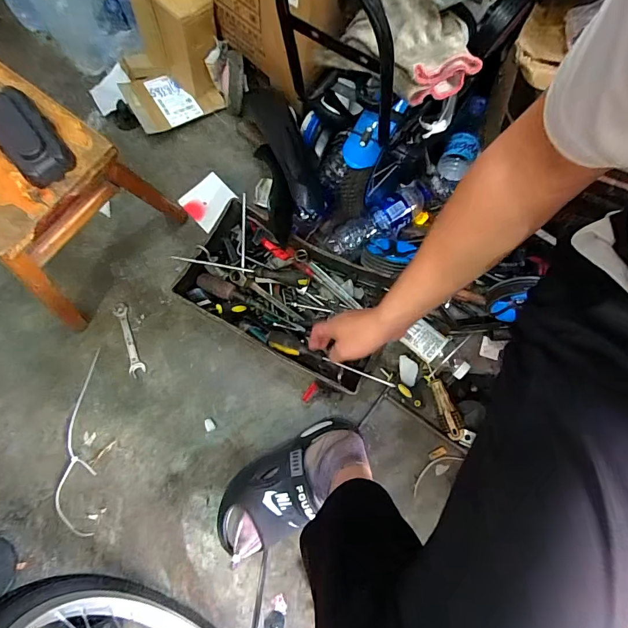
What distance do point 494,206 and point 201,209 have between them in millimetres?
632

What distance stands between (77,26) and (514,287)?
0.95 metres

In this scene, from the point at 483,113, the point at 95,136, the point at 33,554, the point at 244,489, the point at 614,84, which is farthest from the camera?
the point at 483,113

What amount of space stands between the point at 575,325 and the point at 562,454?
0.358 ft

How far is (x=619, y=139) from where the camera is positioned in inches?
9.32

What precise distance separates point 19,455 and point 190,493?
315 millimetres

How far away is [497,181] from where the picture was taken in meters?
0.34

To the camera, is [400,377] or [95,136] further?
[400,377]

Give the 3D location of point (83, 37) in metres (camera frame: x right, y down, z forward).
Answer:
(-0.457, -0.549, 0.820)

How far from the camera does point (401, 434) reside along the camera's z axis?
0.72m

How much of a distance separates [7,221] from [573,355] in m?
0.52

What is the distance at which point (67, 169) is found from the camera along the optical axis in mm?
403

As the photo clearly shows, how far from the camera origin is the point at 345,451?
0.60 m

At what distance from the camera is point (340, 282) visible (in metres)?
0.74

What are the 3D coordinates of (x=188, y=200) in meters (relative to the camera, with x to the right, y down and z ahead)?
(-0.258, -0.234, 0.840)

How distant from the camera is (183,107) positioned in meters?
0.87

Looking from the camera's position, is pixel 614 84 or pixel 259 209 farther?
pixel 259 209

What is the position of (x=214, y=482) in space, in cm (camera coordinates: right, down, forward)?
(-17.6, 30.0, 70.3)

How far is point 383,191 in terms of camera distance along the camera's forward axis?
30.04 inches

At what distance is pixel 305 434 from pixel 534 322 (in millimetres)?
441

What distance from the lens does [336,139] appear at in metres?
0.78

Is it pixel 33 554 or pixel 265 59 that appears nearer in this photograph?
pixel 33 554

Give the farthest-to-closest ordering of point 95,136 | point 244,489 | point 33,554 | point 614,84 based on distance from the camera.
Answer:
point 33,554 > point 244,489 > point 95,136 > point 614,84
